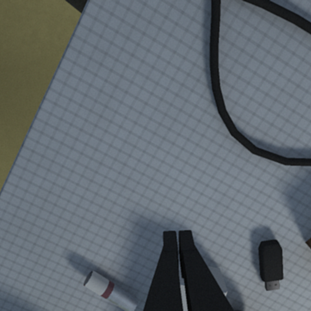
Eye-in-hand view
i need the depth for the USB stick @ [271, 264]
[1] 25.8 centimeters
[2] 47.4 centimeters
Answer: 1
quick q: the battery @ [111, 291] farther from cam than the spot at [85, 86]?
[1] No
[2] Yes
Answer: 2
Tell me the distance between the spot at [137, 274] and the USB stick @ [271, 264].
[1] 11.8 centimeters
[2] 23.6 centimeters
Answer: 1
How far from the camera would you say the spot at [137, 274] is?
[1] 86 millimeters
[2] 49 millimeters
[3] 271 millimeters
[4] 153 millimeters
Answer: 3
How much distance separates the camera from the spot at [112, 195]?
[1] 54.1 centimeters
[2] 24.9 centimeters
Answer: 2
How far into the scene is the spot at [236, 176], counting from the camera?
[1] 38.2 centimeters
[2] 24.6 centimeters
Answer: 2
